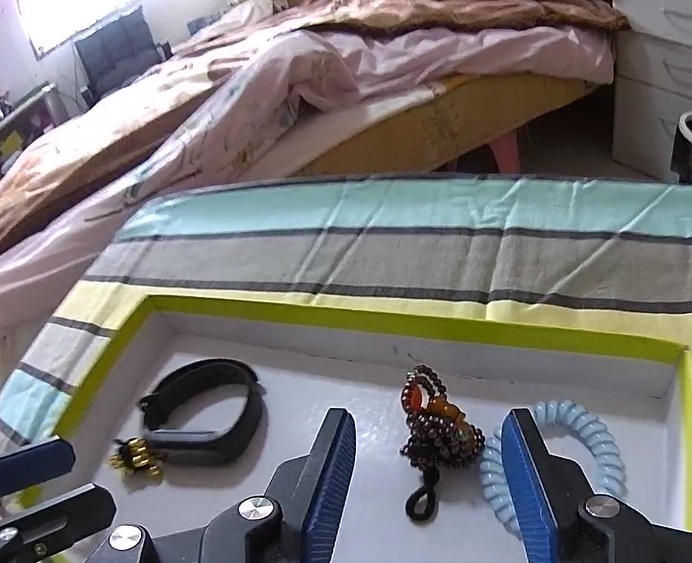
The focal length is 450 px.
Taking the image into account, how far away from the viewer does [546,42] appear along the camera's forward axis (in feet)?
2.612

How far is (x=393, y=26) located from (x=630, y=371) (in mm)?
897

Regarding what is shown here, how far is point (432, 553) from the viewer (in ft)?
0.440

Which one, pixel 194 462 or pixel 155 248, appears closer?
pixel 194 462

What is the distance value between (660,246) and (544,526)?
0.651 ft

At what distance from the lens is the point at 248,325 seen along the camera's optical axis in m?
0.226

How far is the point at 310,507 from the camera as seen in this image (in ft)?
0.256

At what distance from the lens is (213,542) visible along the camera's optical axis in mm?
68

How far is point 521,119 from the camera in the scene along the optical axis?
36.25 inches

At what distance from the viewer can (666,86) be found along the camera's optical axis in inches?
32.11

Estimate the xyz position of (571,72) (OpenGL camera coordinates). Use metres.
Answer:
(0.489, 0.491, -0.852)

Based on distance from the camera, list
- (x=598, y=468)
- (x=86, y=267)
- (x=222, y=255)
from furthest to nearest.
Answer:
(x=86, y=267) → (x=222, y=255) → (x=598, y=468)

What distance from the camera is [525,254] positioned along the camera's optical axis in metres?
0.227

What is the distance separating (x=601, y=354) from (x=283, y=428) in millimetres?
137

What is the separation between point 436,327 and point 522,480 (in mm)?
92

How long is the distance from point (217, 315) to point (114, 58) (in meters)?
2.606

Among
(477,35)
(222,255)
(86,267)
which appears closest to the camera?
(222,255)

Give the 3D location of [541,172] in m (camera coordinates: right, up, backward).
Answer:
(0.533, 0.310, -1.140)

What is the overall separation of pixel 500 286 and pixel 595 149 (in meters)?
1.224

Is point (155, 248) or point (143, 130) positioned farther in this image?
point (143, 130)

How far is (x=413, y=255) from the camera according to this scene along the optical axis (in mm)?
254

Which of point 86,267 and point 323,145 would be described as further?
point 323,145

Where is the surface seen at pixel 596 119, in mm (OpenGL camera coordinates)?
(797, 552, -1244)
